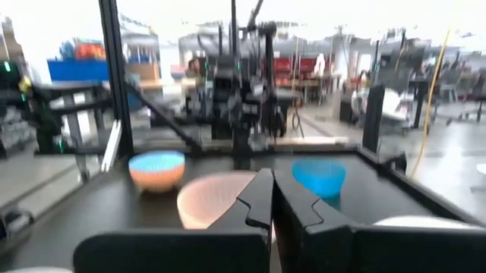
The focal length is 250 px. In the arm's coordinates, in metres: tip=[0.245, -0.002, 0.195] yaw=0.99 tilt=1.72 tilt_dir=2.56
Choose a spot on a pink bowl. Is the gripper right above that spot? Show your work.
Pink bowl: at (216, 199)
Spot straight below the gripper: below the image
Gap right in the image ≈ -0.059 m
Gap up in the image ≈ 0.302 m
Image right, in the arm's axes = (cos(yaw), sin(yaw)) = (cos(0.99), sin(0.99)) = (0.549, 0.836)
Image up, in the arm's axes = (-sin(yaw), cos(yaw)) = (-0.836, 0.549)
Move = gap right · image right + gap up · image up = -0.059 · (0.549, 0.836) + 0.302 · (-0.836, 0.549) = (-0.285, 0.116) m
Goal = tip + move = (0.245, -0.002) + (-0.285, 0.116) = (-0.040, 0.114) m
Distance to move = √((-0.285)² + 0.116²) = 0.308 m
Lined up (within 0.02 m)? 0.308 ≥ 0.02, so no
